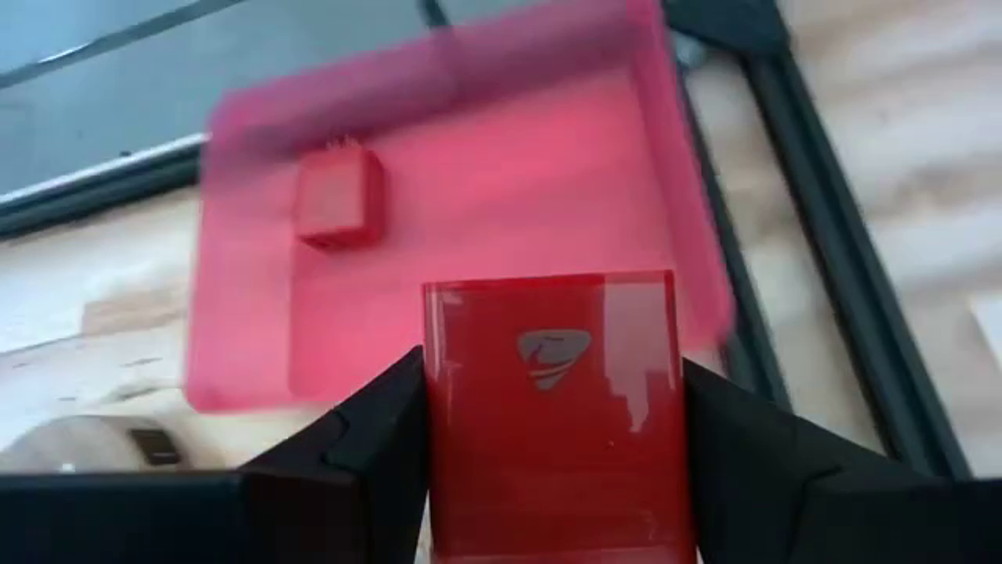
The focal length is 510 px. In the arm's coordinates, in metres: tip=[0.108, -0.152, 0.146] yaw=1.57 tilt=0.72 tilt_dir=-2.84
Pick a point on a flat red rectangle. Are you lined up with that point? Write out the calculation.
Flat red rectangle: pixel (551, 403)
Spot straight below the gripper: (550, 370)
Offset right in the image ≈ 0.003 m
Offset up in the image ≈ -0.009 m
Image right, in the arm's axes = (cos(yaw), sin(yaw)) = (cos(1.57), sin(1.57)) = (0.001, 1.000)
Image up, in the arm's axes = (-sin(yaw), cos(yaw)) = (-1.000, 0.001)
Move = offset right * image right + offset up * image up = 0.003 * (0.001, 1.000) + (-0.009) * (-1.000, 0.001) = (0.009, 0.003) m
New position = tip + move = (0.108, -0.152) + (0.009, 0.003) = (0.117, -0.149) m
Distance to move = sqrt(0.009^2 + 0.003^2) = 0.009 m
Lined up (within 0.02 m)? 0.009 < 0.02, so yes
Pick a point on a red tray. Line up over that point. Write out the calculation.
Red tray: pixel (468, 141)
Spot straight below the gripper: (550, 370)
Offset right in the image ≈ -0.074 m
Offset up in the image ≈ 0.174 m
Image right, in the arm's axes = (cos(yaw), sin(yaw)) = (cos(1.57), sin(1.57)) = (0.001, 1.000)
Image up, in the arm's axes = (-sin(yaw), cos(yaw)) = (-1.000, 0.001)
Move = offset right * image right + offset up * image up = -0.074 * (0.001, 1.000) + 0.174 * (-1.000, 0.001) = (-0.174, -0.074) m
New position = tip + move = (0.108, -0.152) + (-0.174, -0.074) = (-0.066, -0.226) m
Distance to move = sqrt((-0.174)^2 + (-0.074)^2) = 0.189 m
Already lined up (within 0.02 m)? 0.189 >= 0.02, so no
